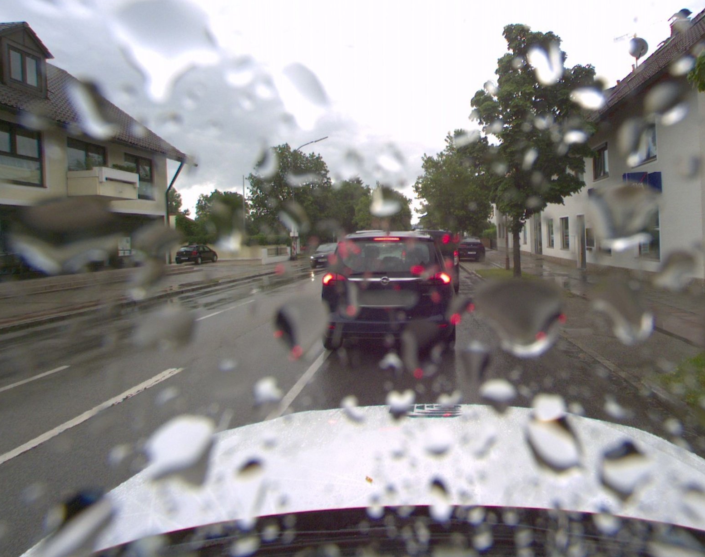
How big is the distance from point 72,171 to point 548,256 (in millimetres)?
23235

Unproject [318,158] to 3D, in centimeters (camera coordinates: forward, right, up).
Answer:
(4355, -301, 1178)

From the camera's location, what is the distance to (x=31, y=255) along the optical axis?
27.5 m

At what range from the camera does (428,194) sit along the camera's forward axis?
1623 inches

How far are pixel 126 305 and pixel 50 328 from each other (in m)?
2.98

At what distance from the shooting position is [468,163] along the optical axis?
49.5 ft

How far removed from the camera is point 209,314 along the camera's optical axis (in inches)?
401

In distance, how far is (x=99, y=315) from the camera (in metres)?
11.5

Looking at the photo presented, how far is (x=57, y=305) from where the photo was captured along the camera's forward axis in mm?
13221

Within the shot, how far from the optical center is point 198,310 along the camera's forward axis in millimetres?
11017

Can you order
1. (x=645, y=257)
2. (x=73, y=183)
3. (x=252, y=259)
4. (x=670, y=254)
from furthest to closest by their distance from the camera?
(x=252, y=259) > (x=73, y=183) > (x=645, y=257) > (x=670, y=254)

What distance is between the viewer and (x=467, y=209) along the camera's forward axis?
38.5 m

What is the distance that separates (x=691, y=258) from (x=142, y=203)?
23898 mm

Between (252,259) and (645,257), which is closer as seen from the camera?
(645,257)

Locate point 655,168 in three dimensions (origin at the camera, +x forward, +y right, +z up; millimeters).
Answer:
(11163, 8661, 3069)

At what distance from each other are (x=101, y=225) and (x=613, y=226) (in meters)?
21.6

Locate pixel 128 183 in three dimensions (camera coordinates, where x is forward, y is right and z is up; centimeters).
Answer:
(2129, -979, 430)

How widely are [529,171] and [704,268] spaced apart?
5495 millimetres

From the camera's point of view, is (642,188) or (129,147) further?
(129,147)

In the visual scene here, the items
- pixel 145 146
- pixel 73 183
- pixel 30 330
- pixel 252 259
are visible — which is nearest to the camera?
pixel 30 330

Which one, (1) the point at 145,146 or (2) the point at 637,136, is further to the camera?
(1) the point at 145,146

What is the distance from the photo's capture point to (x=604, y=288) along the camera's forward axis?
11266 millimetres

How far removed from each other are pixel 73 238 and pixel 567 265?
21804mm
